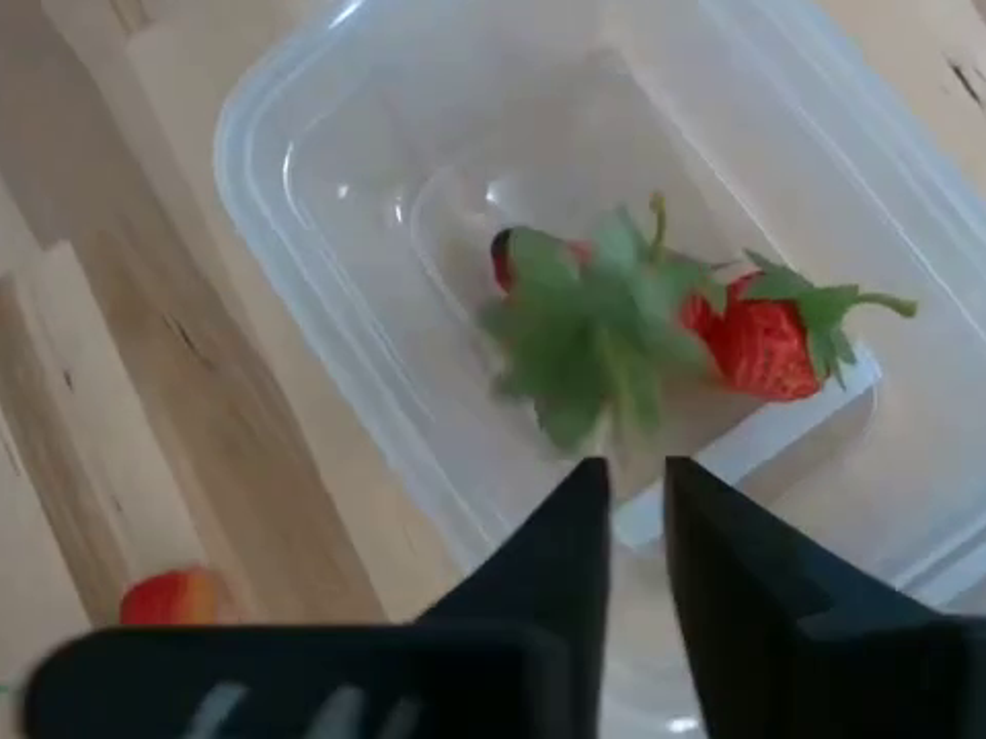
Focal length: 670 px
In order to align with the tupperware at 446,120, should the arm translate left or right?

Left

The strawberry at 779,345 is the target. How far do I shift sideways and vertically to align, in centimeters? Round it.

Right: 3 cm / up: 1 cm

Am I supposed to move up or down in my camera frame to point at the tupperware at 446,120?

Up

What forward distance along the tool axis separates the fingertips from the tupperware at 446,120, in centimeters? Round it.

11 cm

